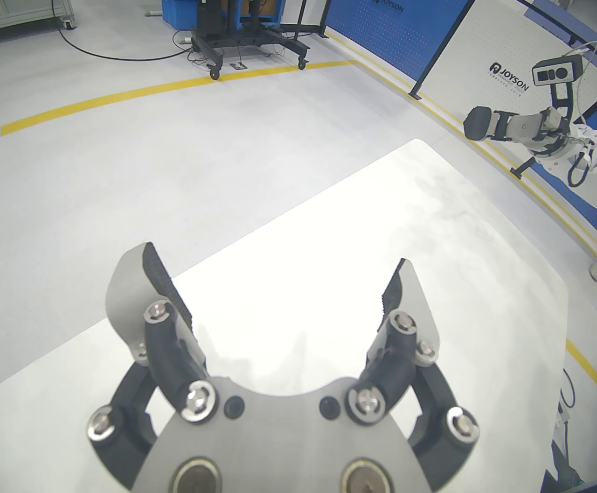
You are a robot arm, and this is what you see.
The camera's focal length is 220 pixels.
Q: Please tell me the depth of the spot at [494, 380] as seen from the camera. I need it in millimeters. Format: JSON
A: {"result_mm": 336}
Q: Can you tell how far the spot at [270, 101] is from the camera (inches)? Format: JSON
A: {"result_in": 66.5}
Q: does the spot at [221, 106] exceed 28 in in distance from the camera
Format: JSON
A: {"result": true}
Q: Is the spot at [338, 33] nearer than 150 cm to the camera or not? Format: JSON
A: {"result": false}
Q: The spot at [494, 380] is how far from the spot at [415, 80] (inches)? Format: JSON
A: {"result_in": 126.5}
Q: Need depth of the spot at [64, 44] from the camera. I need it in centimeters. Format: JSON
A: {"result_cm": 150.4}
